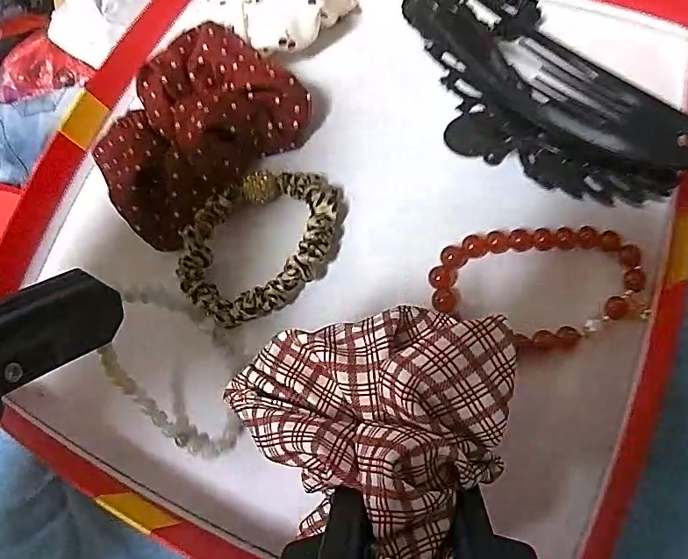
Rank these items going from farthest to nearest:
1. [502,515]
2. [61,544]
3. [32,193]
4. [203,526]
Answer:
[32,193], [61,544], [203,526], [502,515]

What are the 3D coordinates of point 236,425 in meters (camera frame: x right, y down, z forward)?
(-0.038, 0.049, 0.178)

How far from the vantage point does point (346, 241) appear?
190 millimetres

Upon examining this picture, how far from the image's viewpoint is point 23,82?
0.732 meters

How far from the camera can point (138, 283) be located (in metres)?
0.212

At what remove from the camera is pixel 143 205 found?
0.198 meters

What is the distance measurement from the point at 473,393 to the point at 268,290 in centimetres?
9.7

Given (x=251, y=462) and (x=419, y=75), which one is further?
(x=419, y=75)

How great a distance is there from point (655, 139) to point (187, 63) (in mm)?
177

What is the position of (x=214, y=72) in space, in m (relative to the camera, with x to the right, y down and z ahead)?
(-0.052, -0.083, 0.200)

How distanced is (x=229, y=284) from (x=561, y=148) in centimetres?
12.6

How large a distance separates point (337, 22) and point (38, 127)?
684mm

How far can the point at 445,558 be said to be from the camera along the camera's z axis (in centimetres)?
9.5

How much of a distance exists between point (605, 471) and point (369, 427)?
0.084m

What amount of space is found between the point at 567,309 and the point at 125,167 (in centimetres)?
17.4

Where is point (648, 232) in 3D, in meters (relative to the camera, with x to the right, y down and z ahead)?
(0.102, -0.019, 0.162)

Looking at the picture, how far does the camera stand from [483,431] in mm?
105

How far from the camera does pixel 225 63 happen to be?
198 mm

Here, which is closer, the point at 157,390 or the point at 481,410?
the point at 481,410

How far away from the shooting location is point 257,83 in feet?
0.638

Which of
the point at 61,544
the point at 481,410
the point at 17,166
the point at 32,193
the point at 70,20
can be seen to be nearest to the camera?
the point at 481,410

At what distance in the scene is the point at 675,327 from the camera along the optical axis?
12.8 cm
